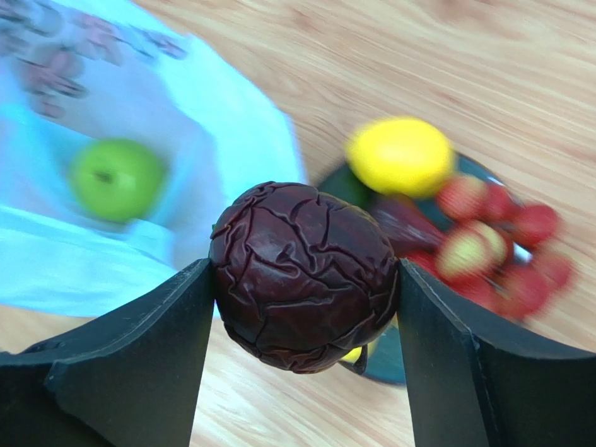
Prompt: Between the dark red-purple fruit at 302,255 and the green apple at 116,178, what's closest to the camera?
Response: The dark red-purple fruit is in front.

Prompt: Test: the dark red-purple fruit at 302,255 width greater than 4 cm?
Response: yes

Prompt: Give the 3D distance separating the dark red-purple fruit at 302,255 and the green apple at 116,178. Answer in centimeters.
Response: Best guess: 29.0 cm.

